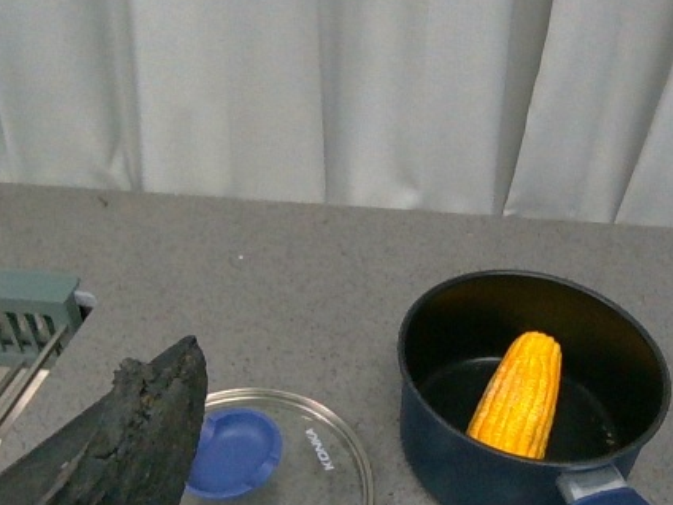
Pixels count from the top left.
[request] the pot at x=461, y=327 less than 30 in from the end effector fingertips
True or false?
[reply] True
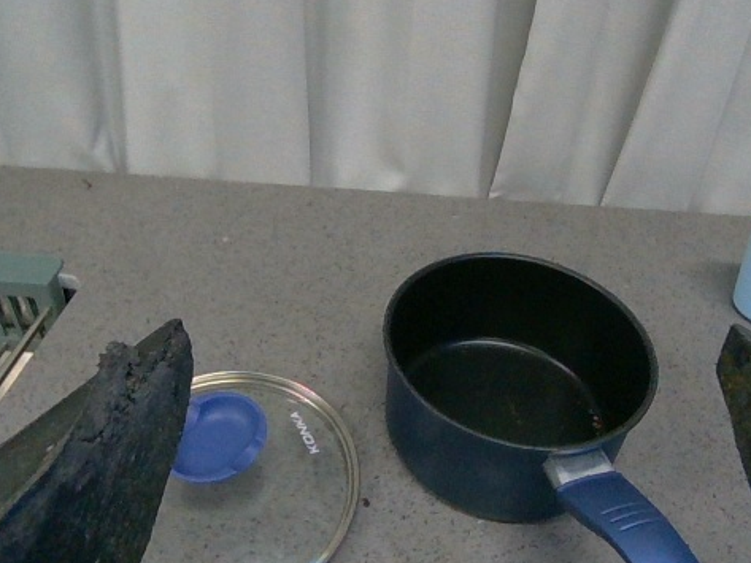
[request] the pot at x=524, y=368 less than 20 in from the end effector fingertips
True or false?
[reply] True
